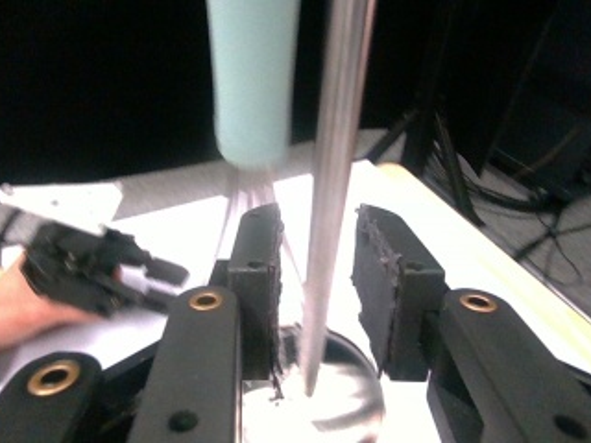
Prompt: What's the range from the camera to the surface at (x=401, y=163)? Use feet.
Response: 5.5 ft.

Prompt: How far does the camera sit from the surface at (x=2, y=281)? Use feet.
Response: 1.0 ft.

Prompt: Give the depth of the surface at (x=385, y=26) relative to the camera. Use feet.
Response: 4.3 ft.

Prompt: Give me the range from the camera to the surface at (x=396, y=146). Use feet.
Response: 5.4 ft.

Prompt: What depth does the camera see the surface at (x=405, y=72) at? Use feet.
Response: 4.8 ft.

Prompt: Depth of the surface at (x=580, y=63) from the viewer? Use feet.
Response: 4.1 ft.

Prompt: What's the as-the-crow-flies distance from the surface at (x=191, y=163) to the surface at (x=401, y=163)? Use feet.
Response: 2.8 ft.

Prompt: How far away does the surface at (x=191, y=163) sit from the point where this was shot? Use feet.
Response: 4.4 ft.

